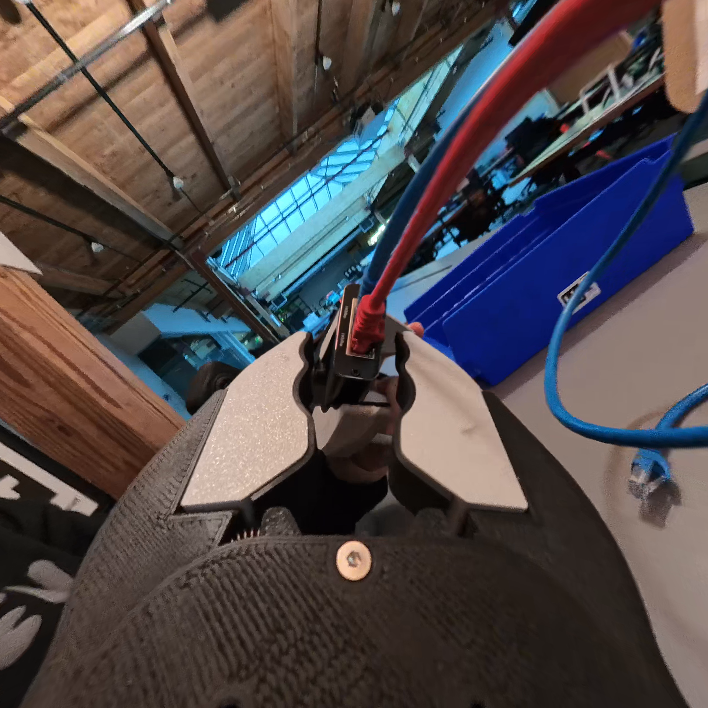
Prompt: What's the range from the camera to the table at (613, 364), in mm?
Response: It's 255 mm away.

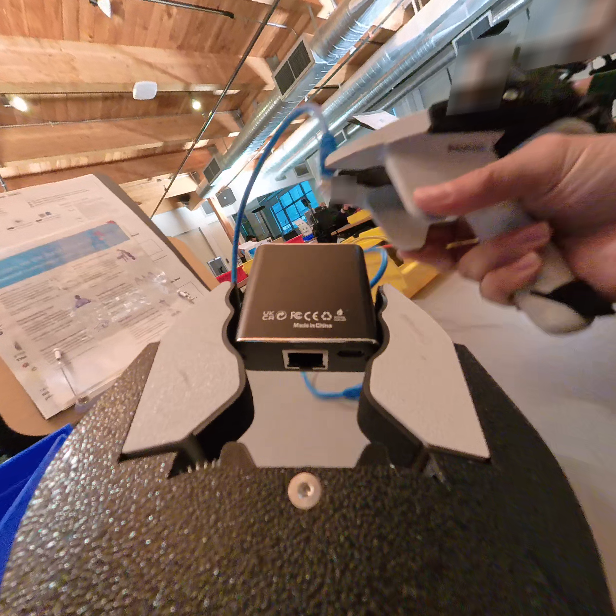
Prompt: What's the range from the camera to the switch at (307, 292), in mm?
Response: It's 108 mm away.

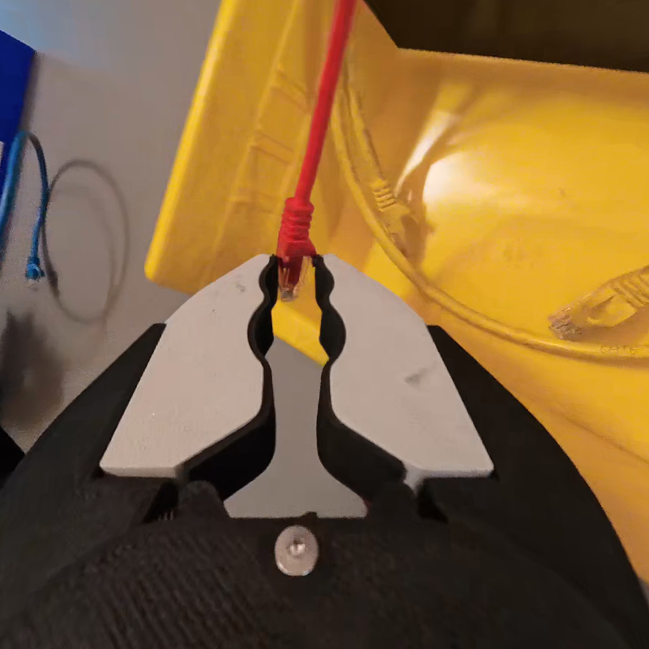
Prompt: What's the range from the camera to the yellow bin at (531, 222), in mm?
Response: It's 166 mm away.

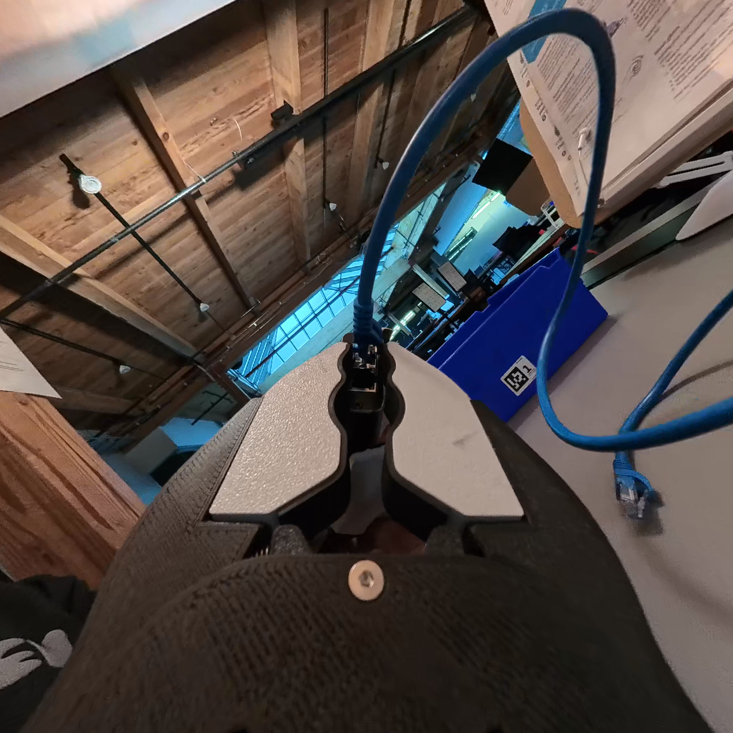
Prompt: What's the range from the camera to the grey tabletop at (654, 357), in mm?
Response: It's 248 mm away.

